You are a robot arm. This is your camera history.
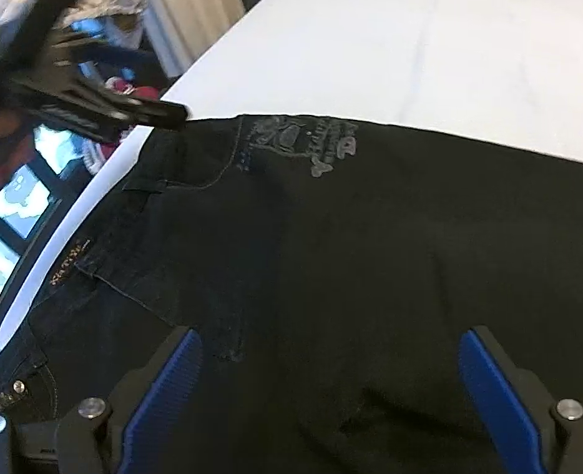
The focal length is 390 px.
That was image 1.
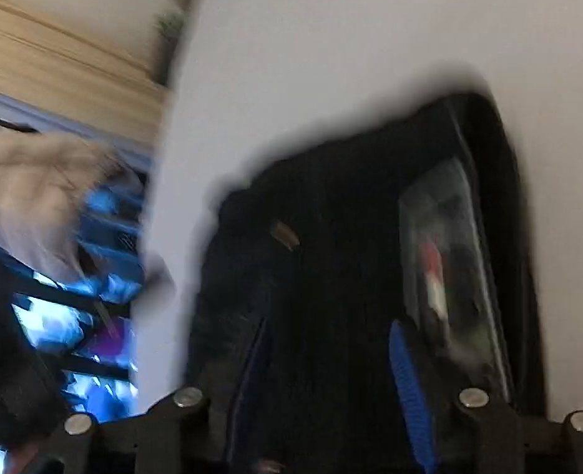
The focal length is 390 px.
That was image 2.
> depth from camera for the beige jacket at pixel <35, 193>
Approx. 1049 mm.
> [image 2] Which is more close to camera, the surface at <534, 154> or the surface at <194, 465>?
The surface at <194, 465>.
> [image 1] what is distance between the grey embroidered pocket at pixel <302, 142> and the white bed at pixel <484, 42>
Approx. 276 mm.
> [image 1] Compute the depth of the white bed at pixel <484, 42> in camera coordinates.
Approx. 374 mm.
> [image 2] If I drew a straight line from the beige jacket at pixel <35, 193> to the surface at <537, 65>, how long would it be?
Approx. 1317 mm.
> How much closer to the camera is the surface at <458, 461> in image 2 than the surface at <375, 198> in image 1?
200 mm.
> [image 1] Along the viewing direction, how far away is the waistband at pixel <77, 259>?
Approx. 302 mm.
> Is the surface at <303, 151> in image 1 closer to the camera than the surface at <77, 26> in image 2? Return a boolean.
True
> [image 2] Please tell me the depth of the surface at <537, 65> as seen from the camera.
Approx. 156 mm.
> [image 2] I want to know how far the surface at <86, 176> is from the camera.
Approx. 1137 mm.
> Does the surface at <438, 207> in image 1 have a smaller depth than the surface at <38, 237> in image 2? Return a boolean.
True
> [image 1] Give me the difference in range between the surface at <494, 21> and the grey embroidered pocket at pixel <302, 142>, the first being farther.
Approx. 95 mm.
